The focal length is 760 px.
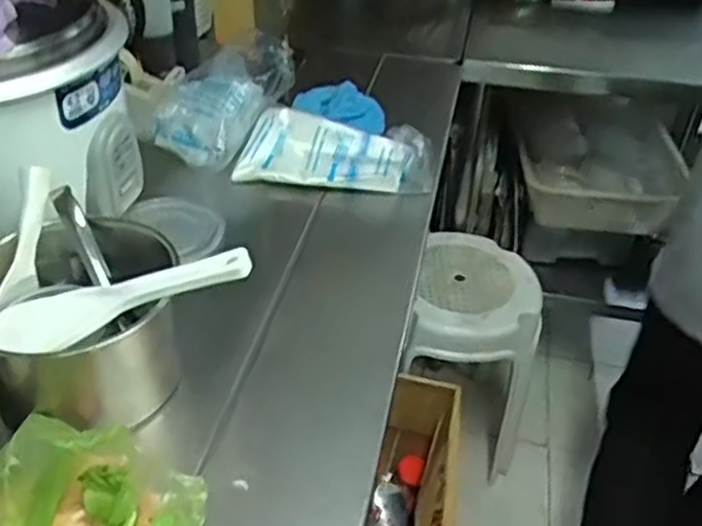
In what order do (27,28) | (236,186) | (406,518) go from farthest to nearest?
1. (406,518)
2. (236,186)
3. (27,28)

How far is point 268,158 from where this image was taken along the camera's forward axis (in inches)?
39.90

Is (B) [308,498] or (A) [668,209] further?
(A) [668,209]

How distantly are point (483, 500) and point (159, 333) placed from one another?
1.065m

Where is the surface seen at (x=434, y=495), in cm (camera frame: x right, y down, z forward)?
(12.6, 35.1, 114.9)

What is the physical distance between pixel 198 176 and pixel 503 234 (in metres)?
0.924

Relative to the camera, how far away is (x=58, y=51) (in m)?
0.814

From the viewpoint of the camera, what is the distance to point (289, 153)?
41.37 inches

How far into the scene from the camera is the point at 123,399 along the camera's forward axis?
0.671 meters

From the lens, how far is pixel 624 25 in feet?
6.321

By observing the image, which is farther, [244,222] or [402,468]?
[402,468]

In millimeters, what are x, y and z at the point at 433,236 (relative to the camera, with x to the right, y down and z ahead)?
(173, -56, 1598)

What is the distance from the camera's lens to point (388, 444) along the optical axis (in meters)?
1.453

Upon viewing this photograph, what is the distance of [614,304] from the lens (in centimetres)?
174.8

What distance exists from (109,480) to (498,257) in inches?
44.71

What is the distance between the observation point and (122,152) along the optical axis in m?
0.865

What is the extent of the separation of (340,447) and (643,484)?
0.893 meters

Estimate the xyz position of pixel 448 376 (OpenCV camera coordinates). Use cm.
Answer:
(22.0, 25.7, 171.9)

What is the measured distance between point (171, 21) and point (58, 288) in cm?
66.7

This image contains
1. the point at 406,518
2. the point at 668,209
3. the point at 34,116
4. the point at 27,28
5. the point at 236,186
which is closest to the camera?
the point at 34,116

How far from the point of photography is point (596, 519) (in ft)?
4.548

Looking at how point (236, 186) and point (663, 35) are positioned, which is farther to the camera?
point (663, 35)

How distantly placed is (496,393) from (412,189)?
2.780ft
